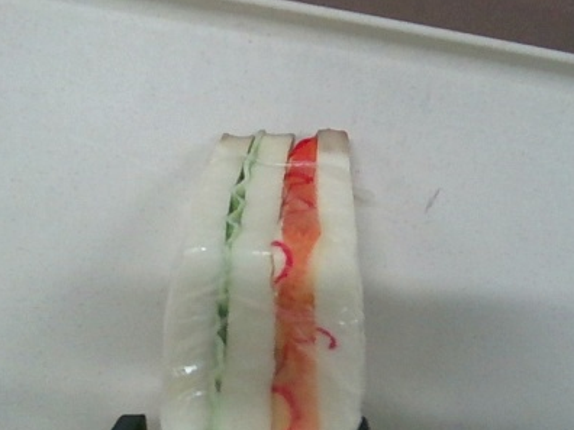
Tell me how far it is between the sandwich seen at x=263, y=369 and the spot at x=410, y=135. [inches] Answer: ~4.3 inches
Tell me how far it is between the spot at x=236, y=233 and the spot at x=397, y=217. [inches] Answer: ~3.0 inches
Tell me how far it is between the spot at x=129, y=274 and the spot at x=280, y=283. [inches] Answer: ~3.2 inches
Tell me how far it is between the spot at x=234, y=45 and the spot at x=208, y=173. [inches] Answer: ~2.2 inches
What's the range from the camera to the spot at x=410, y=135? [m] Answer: ~0.208 meters
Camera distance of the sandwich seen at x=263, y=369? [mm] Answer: ~136 millimeters
